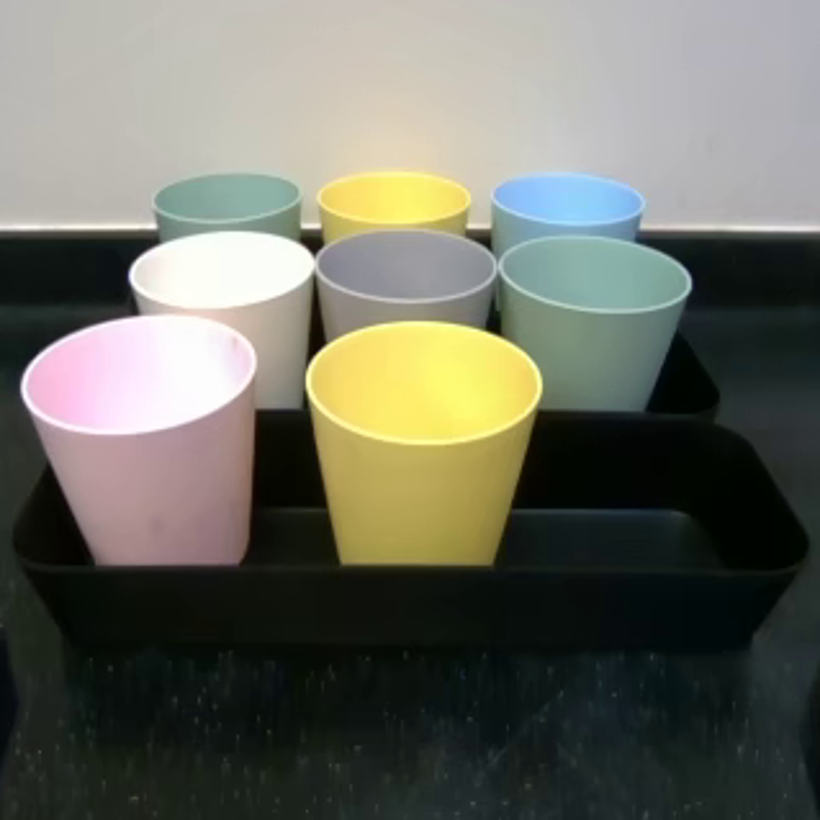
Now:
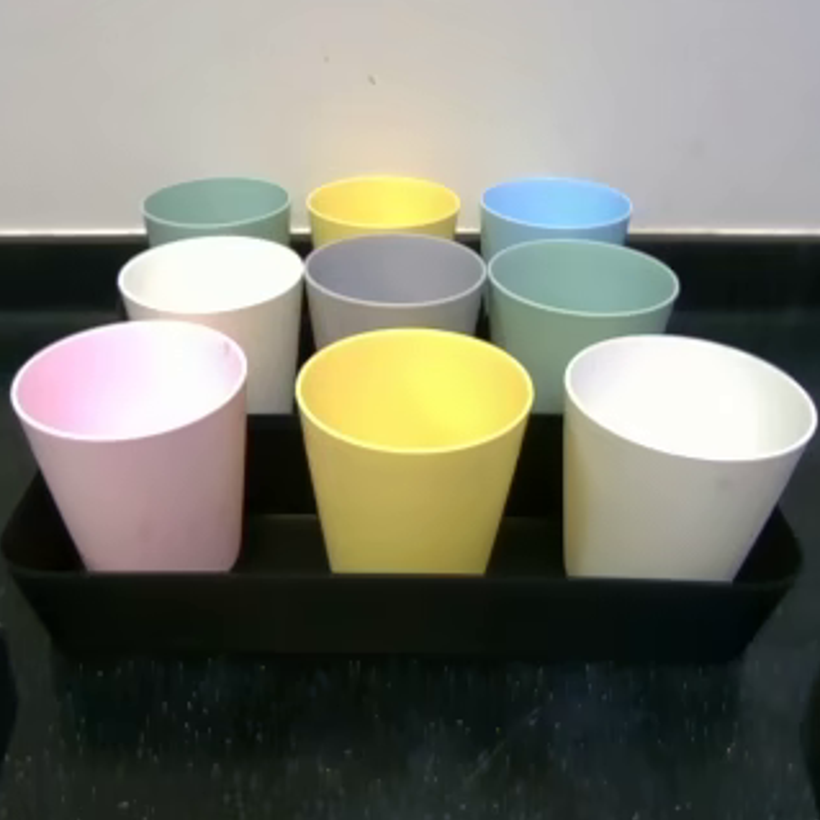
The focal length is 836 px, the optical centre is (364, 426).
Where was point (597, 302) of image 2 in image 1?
[609, 298]
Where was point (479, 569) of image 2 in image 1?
[487, 560]
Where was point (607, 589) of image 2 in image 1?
[613, 580]
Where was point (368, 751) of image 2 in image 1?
[378, 747]
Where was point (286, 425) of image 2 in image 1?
[295, 420]
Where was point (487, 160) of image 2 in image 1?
[498, 156]
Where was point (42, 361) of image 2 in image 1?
[52, 355]
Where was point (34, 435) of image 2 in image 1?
[45, 429]
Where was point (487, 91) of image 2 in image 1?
[498, 86]
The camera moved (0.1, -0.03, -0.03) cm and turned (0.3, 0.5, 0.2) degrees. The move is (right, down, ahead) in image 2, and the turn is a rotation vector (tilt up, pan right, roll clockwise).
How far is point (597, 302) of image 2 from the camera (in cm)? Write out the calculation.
In image 1: (609, 298)
Lens distortion: small
Corrected for the turn = (609, 298) rotated by (-0.3, -0.5, -0.2) degrees = (600, 302)
Disparity in x = 600 - 597 = 3 px, too small to triangulate
Depth ≈ 38.4 cm
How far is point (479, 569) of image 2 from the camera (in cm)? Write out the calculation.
In image 1: (487, 560)
Lens distortion: small
Corrected for the turn = (487, 560) rotated by (-0.3, -0.5, -0.2) degrees = (480, 564)
Disparity in y = 564 - 569 = -5 px, too small to triangulate
Depth ≈ 29.0 cm
